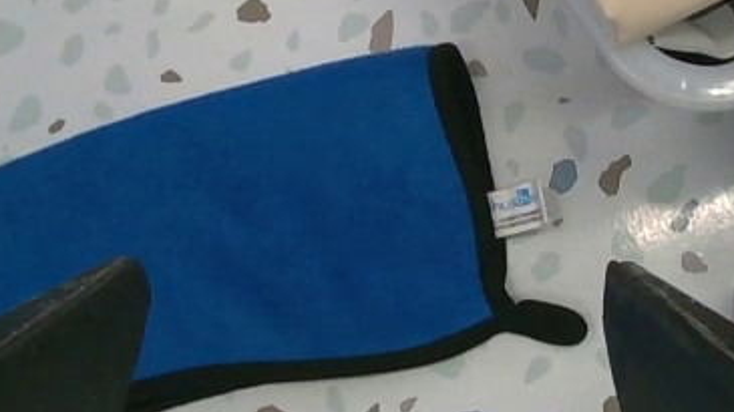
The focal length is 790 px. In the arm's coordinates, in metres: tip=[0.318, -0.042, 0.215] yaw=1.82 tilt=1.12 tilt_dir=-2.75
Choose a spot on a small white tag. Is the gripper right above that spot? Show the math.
Small white tag: pixel (515, 208)
Where the gripper would land: (520, 317)
Offset right in the picture ≈ -0.001 m
Offset up in the picture ≈ 0.047 m
Picture right, in the arm's axes = (cos(yaw), sin(yaw)) = (cos(1.82), sin(1.82)) = (-0.247, 0.969)
Picture up, in the arm's axes = (-sin(yaw), cos(yaw)) = (-0.969, -0.247)
Move = offset right × picture right + offset up × picture up = -0.001 × (-0.247, 0.969) + 0.047 × (-0.969, -0.247) = (-0.045, -0.013) m
Target = tip + move = (0.318, -0.042) + (-0.045, -0.013) = (0.273, -0.055) m
Length of the move = √((-0.045)² + (-0.013)²) = 0.047 m
Lined up (within 0.02 m)? 0.047 ≥ 0.02, so no
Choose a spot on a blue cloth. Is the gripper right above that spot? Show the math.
Blue cloth: pixel (296, 210)
Where the gripper would land: (520, 317)
Offset right in the picture ≈ -0.104 m
Offset up in the picture ≈ 0.051 m
Picture right, in the arm's axes = (cos(yaw), sin(yaw)) = (cos(1.82), sin(1.82)) = (-0.247, 0.969)
Picture up, in the arm's axes = (-sin(yaw), cos(yaw)) = (-0.969, -0.247)
Move = offset right × picture right + offset up × picture up = -0.104 × (-0.247, 0.969) + 0.051 × (-0.969, -0.247) = (-0.024, -0.113) m
Target = tip + move = (0.318, -0.042) + (-0.024, -0.113) = (0.294, -0.155) m
Length of the move = √((-0.024)² + (-0.113)²) = 0.116 m
Lined up (within 0.02 m)? 0.116 ≥ 0.02, so no
